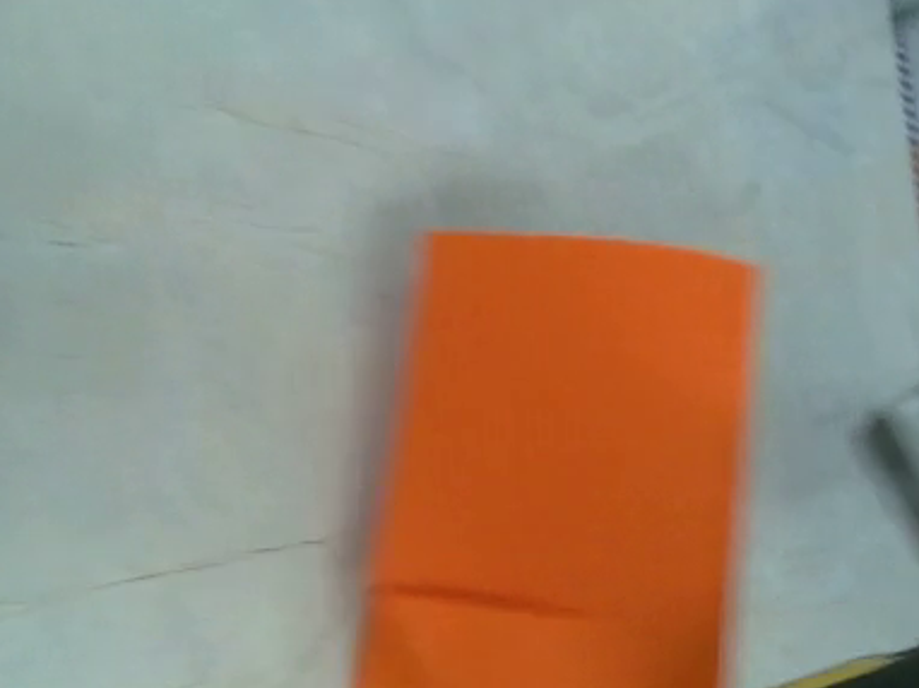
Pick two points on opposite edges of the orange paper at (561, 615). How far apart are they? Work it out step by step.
True size ≈ 9.0 cm
Endpoints: (372, 589), (720, 637)
Size in pixels = √((720 - 372)² + (637 - 589)²) = 351 px
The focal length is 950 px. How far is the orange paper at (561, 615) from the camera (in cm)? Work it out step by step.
Depth = focal length · true size / size in pixels = 950 · 9.0 / 351 = 24.4 cm
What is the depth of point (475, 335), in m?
0.262
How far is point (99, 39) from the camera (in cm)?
23.7
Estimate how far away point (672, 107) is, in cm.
43.5
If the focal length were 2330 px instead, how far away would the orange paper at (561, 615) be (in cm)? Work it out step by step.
Depth = focal length · true size / size in pixels = 2330 · 9.0 / 351 = 59.7 cm
